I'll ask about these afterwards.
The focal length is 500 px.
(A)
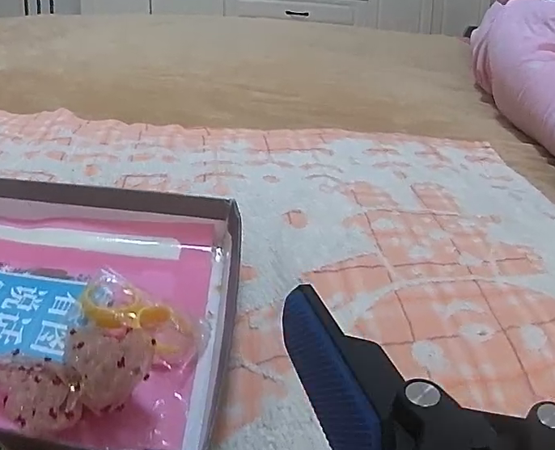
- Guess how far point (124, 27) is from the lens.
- approximately 129.4 cm
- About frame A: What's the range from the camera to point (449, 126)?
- approximately 75.5 cm
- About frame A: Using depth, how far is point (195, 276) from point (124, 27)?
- approximately 117.7 cm
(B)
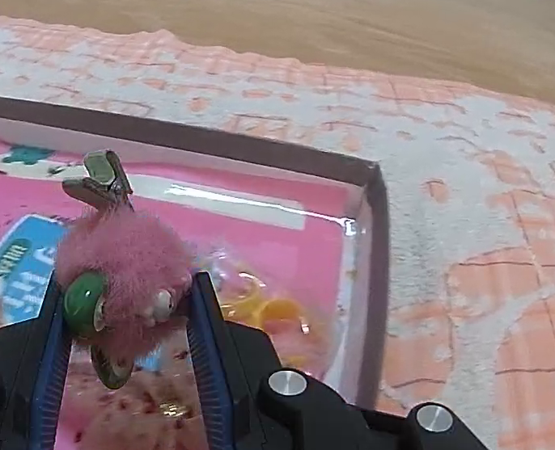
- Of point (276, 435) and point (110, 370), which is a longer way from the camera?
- point (110, 370)
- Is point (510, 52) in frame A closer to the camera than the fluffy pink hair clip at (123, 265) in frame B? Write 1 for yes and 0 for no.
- 0
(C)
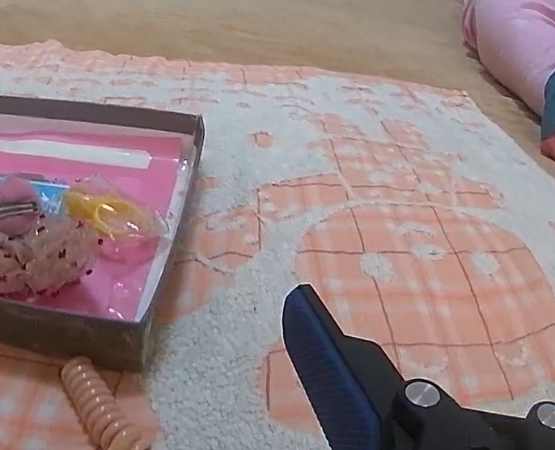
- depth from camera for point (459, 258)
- approximately 35.5 cm
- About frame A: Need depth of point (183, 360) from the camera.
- approximately 28.2 cm
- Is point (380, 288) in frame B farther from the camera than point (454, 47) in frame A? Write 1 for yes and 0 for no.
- 0
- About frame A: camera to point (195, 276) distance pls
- approximately 35.1 cm
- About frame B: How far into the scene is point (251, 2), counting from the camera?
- approximately 73.3 cm
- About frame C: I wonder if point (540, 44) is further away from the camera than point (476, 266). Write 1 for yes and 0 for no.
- 1
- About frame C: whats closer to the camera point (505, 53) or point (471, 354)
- point (471, 354)
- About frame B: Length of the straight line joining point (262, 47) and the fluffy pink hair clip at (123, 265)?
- approximately 50.9 cm
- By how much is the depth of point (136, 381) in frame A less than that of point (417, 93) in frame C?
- 44.2 cm
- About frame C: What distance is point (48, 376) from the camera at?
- approximately 22.1 cm
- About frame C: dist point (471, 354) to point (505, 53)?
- approximately 60.9 cm
